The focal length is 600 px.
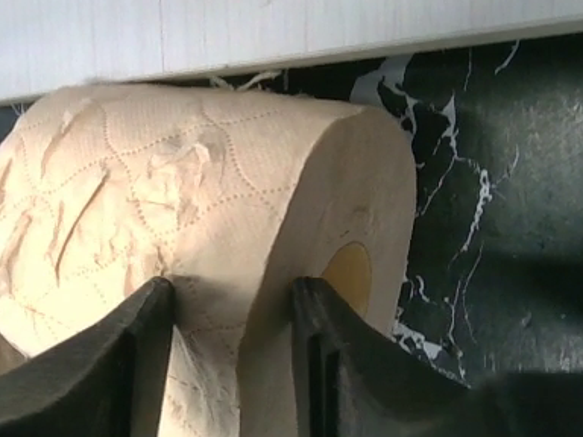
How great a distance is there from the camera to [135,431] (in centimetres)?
10.2

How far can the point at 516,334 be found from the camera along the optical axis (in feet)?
0.634

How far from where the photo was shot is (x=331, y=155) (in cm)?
14.2

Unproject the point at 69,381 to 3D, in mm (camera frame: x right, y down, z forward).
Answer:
(-30, 22, 79)

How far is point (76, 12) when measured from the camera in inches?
8.09

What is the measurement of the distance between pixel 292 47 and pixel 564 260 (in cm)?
10.3

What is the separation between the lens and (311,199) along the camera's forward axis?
0.457ft

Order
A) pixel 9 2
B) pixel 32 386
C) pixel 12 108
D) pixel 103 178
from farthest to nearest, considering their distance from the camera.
pixel 12 108 → pixel 9 2 → pixel 103 178 → pixel 32 386

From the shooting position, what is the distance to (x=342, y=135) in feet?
0.471

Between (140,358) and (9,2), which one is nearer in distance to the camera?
(140,358)

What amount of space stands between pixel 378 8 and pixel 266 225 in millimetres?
56

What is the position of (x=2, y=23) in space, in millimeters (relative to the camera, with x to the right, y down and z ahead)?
(-117, -79, 236)

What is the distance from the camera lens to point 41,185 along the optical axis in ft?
0.562

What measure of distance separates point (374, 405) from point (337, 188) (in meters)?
0.086

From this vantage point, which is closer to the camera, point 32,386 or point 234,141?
point 32,386

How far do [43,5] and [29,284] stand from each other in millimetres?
111

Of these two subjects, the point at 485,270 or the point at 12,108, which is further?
the point at 12,108

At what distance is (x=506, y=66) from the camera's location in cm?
18.6

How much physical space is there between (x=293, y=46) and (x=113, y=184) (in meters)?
0.059

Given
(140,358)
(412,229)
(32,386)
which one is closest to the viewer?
(32,386)

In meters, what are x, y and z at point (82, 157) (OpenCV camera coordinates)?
(-0.059, -0.017, 0.167)

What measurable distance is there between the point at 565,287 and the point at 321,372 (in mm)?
115

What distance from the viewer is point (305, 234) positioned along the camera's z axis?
141 millimetres
